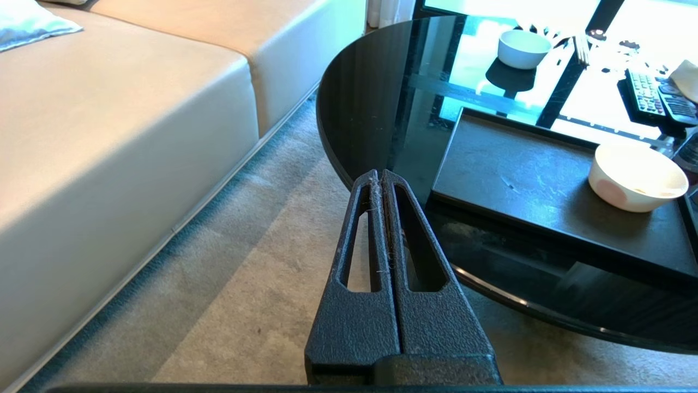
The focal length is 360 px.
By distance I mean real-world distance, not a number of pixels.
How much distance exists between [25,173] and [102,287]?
0.829 ft

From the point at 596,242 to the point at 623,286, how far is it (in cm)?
5.9

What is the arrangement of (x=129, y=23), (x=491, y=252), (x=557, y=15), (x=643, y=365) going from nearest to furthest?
1. (x=491, y=252)
2. (x=643, y=365)
3. (x=129, y=23)
4. (x=557, y=15)

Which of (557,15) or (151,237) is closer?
(151,237)

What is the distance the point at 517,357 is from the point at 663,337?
0.469 metres

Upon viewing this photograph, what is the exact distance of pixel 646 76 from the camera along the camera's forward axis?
2.576ft

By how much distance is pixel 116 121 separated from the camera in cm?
63.3

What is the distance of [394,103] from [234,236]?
0.583 m

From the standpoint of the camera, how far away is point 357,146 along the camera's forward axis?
0.593m

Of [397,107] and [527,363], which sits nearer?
[397,107]

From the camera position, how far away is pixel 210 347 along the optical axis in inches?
30.85

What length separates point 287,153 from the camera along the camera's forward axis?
1.231 m

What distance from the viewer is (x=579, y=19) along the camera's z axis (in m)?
1.721

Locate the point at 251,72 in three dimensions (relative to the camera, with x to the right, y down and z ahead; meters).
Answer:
(-0.253, -0.338, 0.915)

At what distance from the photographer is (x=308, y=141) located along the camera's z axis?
127.9 centimetres

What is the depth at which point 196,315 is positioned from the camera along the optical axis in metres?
0.831

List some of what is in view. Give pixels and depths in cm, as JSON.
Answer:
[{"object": "carpet", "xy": [245, 283], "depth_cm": 89.6}]

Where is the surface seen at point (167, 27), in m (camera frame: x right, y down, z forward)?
(-0.489, -0.473, 0.944)
